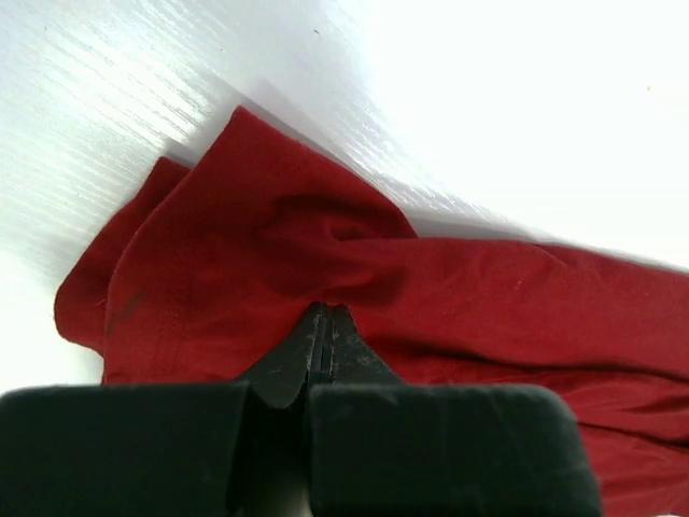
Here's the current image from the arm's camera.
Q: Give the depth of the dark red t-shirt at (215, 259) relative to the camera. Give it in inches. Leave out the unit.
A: 6.1
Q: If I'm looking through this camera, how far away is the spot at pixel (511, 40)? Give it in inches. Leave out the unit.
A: 5.2
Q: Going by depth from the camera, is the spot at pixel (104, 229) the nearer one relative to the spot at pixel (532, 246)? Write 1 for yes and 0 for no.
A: 1
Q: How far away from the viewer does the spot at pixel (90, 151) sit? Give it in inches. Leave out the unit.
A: 5.2
